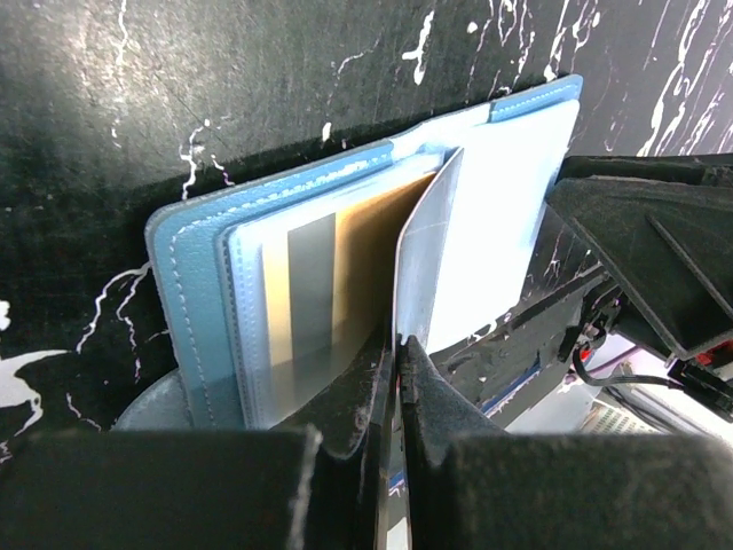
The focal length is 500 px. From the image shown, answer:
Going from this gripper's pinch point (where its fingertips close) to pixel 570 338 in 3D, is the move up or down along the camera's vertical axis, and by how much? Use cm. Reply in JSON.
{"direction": "down", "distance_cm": 3.1}

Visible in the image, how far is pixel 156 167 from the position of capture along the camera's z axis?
88mm

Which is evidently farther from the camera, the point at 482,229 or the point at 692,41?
the point at 692,41

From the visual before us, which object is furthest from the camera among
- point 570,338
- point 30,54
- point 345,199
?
point 570,338

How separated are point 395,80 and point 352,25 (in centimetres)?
1.9

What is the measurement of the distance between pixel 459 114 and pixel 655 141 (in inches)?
8.72

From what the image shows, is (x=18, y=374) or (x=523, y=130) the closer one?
(x=18, y=374)

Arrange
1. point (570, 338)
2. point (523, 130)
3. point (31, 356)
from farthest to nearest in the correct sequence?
point (570, 338), point (523, 130), point (31, 356)

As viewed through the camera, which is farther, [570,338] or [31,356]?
[570,338]

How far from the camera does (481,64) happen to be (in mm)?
136

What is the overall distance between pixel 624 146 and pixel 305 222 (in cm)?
21.8

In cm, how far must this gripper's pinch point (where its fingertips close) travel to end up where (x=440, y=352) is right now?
7.7

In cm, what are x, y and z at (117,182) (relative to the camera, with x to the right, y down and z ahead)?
(-4.1, -1.5, 8.5)

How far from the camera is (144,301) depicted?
10.0 cm

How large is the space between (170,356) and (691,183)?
188mm

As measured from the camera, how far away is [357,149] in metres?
0.113

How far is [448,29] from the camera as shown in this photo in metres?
0.120

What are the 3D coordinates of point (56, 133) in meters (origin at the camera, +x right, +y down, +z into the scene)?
(-0.045, -0.021, 0.075)

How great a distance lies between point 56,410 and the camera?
99 mm

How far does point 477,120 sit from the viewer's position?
0.140m

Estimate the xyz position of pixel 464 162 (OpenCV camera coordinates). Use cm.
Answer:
(2.9, -3.3, 14.3)

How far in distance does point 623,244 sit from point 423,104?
0.102 meters

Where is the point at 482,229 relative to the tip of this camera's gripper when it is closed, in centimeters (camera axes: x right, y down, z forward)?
(3.3, -3.5, 2.3)

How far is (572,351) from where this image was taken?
38.5 centimetres

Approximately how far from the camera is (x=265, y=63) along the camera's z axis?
0.092 m

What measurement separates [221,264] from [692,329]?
172mm

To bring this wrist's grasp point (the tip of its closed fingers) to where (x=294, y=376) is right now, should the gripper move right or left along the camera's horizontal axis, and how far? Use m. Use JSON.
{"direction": "left", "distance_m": 0.026}
